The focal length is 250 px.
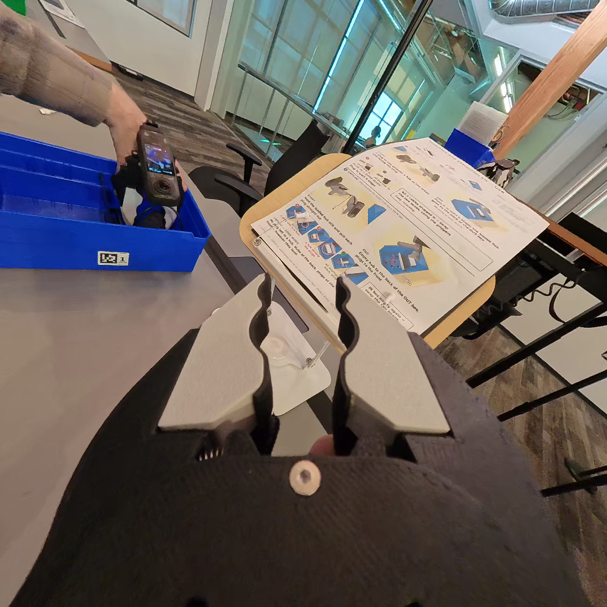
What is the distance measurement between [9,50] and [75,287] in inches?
11.13

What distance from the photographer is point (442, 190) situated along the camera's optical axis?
41.0 cm

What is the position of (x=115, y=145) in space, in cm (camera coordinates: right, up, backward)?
(-29.5, 24.7, -39.9)

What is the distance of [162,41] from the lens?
370.4 centimetres

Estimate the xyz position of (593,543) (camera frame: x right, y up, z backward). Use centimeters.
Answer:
(181.6, -150.0, -159.3)

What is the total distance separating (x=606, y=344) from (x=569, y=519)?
2.545m

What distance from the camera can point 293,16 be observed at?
13.676ft

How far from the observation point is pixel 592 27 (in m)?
1.584

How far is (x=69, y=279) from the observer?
0.389m

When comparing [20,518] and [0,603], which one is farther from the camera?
[20,518]

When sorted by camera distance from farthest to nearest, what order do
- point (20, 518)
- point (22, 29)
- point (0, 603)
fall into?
point (22, 29) → point (20, 518) → point (0, 603)

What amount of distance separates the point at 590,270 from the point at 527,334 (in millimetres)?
3162

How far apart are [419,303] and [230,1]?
17.960ft

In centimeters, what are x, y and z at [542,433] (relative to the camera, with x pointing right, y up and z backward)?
(210.8, -114.4, -224.4)

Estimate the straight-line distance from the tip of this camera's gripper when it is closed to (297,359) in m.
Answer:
0.354

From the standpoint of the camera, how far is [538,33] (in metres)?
2.591

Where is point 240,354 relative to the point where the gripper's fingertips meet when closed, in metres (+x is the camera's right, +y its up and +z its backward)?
(-0.021, -0.031, 0.070)

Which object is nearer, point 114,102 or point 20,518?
point 20,518

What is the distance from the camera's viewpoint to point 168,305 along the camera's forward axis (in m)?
0.440

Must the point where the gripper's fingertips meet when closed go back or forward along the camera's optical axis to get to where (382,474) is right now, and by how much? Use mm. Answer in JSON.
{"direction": "back", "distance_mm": 102}

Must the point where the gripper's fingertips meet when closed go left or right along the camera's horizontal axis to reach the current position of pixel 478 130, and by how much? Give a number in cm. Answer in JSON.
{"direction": "right", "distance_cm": 83.4}

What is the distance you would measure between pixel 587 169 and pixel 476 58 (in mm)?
2480

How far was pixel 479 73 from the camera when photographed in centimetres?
396.8

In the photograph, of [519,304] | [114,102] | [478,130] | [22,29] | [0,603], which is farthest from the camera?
[519,304]

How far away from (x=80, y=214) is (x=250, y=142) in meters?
4.676

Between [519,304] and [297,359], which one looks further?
[519,304]

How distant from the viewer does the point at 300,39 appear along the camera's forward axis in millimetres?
4448
